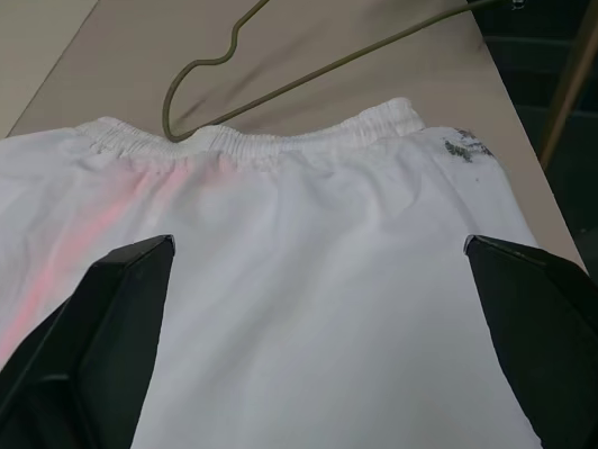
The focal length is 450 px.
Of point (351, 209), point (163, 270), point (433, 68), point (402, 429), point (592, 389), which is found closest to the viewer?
point (592, 389)

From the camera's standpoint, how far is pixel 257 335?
0.200 meters

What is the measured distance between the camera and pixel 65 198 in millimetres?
278

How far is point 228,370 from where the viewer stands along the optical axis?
7.52 inches

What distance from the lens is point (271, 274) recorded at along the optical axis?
0.719ft

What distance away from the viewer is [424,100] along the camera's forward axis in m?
0.306

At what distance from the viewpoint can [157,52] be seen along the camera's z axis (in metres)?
0.403

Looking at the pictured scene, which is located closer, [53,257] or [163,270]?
[163,270]

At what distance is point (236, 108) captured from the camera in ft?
1.081

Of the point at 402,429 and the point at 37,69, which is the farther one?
the point at 37,69

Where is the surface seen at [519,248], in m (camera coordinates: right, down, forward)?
(0.045, 0.005, 0.092)

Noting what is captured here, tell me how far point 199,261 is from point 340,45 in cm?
22.9

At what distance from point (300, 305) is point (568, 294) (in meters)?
0.143

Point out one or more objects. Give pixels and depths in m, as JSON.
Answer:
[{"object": "waistband", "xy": [245, 142], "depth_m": 0.282}]

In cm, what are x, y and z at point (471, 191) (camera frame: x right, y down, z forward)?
(8.9, -1.7, 23.5)

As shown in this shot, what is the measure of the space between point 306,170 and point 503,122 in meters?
0.129

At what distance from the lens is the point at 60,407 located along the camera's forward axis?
0.059 m

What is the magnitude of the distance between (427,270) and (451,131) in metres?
0.099
